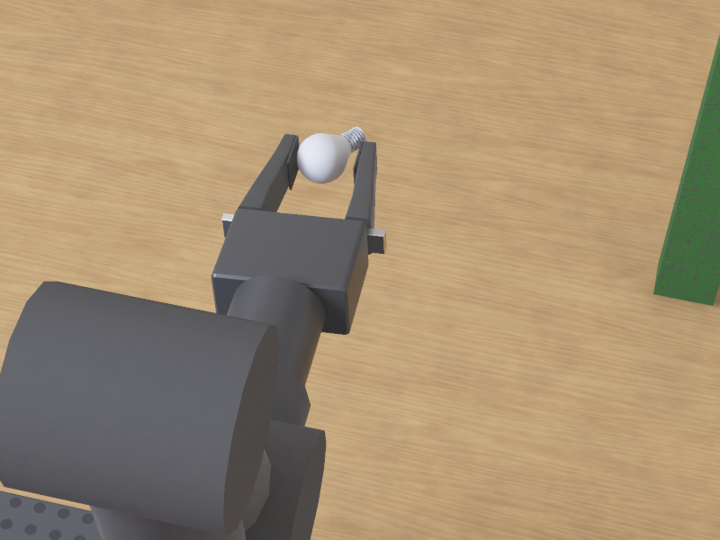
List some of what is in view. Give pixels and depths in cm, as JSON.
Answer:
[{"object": "bulb", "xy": [328, 154], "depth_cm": 103.5}]

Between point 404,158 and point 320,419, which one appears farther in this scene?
point 404,158

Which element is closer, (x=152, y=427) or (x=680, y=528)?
(x=152, y=427)

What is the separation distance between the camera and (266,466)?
31.66 inches

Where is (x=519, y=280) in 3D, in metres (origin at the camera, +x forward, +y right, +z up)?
(2.159, 0.207, -0.013)

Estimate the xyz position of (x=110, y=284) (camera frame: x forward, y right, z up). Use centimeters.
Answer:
(213.4, -32.0, -1.9)

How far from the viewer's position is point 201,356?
64.2 centimetres

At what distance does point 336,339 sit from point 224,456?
1.46 m

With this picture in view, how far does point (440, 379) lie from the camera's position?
205.6 cm

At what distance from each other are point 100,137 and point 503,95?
0.57 m

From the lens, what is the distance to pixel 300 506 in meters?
0.82

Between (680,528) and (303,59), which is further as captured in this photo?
(303,59)

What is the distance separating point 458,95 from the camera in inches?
93.21

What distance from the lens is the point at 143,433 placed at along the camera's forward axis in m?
0.63

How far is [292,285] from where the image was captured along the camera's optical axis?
932 mm

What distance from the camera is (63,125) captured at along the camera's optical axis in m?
2.31

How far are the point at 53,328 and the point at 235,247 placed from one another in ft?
1.06

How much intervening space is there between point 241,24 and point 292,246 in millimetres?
1529
